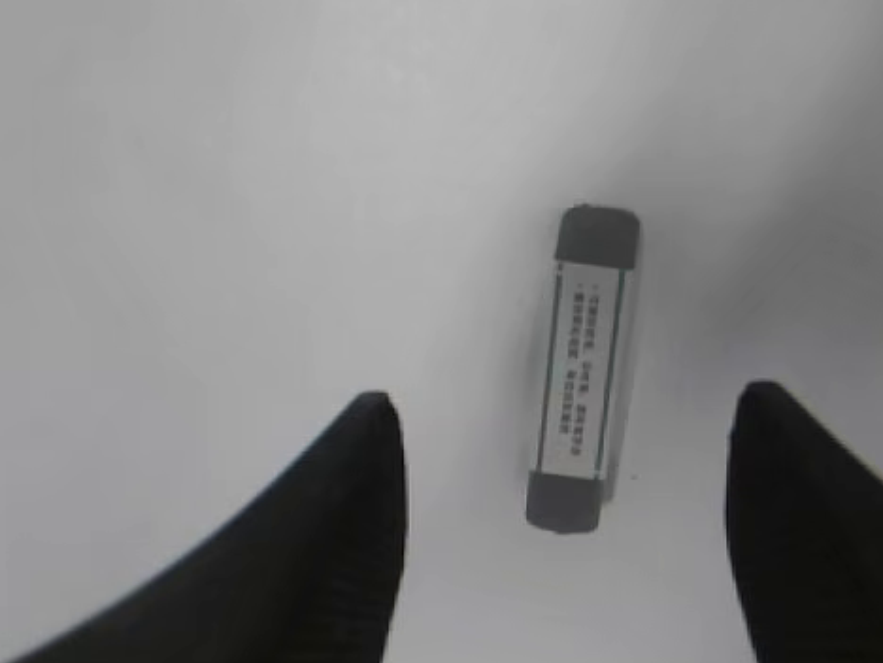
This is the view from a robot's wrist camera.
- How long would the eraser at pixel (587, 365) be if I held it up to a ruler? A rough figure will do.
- 3 in or so.
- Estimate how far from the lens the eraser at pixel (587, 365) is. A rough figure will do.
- I'd estimate 7 in.
